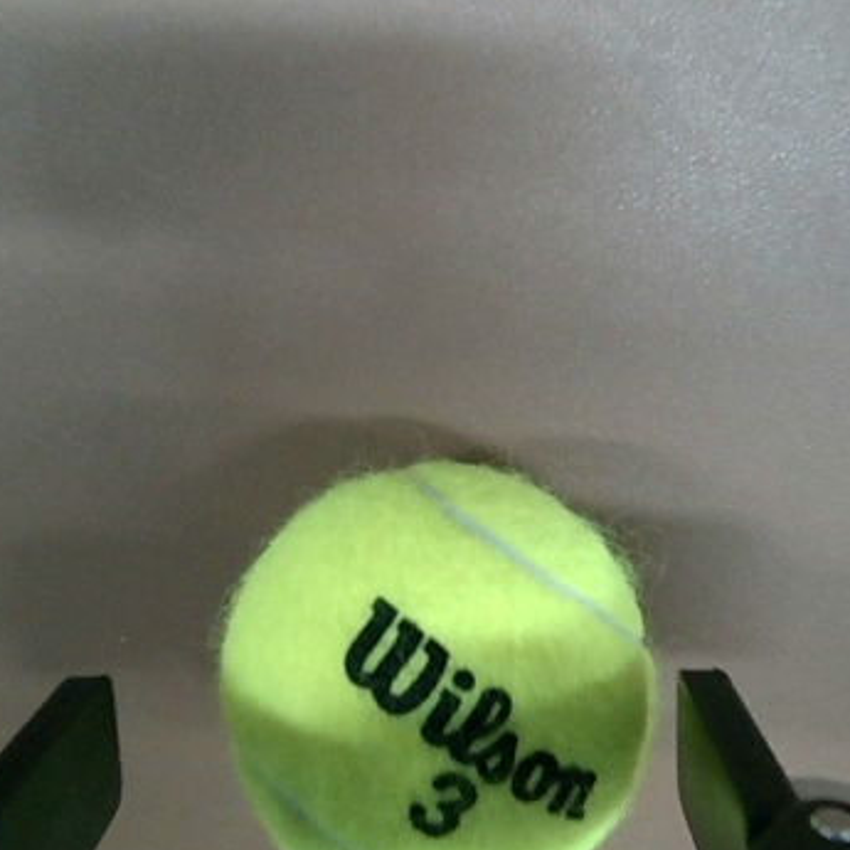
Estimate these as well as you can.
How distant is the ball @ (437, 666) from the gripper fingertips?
40 mm.
